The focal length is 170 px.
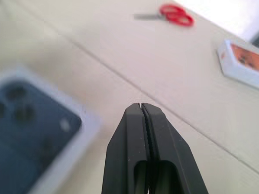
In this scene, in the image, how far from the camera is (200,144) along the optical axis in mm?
220

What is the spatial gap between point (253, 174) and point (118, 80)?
0.701 ft

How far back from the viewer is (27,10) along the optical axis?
0.298 meters

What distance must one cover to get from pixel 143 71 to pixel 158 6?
269mm

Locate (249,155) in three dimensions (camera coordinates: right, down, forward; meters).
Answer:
(0.162, 0.079, 0.232)

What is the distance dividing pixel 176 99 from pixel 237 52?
0.628ft

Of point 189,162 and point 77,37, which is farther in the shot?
point 77,37

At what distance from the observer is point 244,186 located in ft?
0.658

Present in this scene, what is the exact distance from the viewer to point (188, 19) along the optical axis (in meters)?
0.436

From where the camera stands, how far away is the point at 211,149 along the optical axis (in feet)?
0.722

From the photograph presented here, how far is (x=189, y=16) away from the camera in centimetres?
43.5

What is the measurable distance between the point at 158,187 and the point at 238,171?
203 mm

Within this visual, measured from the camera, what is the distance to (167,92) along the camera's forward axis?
262 millimetres

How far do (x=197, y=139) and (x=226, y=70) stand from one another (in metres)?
0.182

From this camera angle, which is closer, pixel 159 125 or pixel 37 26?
pixel 159 125

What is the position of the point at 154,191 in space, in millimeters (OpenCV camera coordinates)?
(9, 36, 64)

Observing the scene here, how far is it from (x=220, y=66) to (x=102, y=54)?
0.799 ft

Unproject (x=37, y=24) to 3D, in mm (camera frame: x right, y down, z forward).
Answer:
(-156, -123, 282)

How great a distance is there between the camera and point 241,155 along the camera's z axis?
0.228 meters

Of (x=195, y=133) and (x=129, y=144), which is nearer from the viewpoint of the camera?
(x=129, y=144)

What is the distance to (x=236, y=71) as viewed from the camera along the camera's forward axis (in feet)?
1.085
